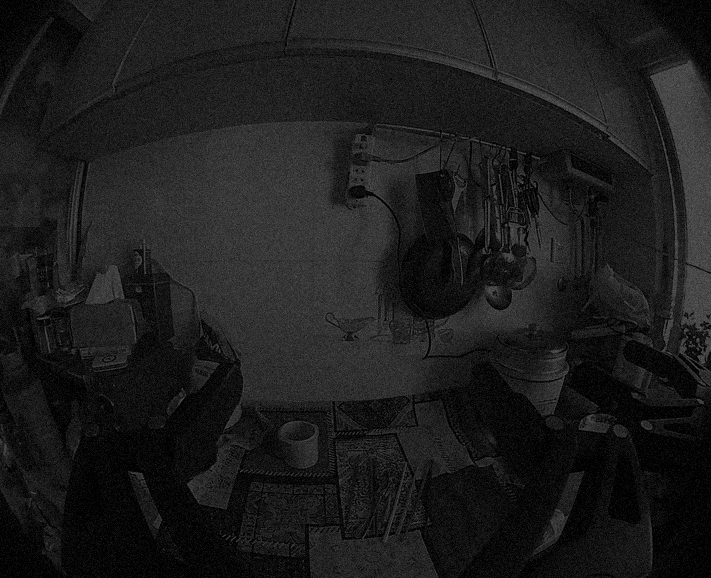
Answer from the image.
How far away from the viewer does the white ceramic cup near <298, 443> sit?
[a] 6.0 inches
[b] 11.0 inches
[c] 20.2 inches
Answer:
[c]
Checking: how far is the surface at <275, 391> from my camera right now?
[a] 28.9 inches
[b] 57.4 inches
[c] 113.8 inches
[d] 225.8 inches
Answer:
[a]
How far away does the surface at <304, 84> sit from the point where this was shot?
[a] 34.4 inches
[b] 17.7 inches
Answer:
[b]
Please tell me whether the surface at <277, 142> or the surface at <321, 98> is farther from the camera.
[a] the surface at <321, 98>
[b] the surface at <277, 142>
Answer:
[b]
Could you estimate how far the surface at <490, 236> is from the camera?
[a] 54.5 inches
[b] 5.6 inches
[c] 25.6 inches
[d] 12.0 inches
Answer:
[c]
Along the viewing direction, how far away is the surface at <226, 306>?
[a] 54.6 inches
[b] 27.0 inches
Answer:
[b]
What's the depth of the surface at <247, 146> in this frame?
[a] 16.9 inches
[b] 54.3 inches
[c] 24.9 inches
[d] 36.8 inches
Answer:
[c]
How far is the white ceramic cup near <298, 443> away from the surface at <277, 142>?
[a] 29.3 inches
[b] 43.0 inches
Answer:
[a]
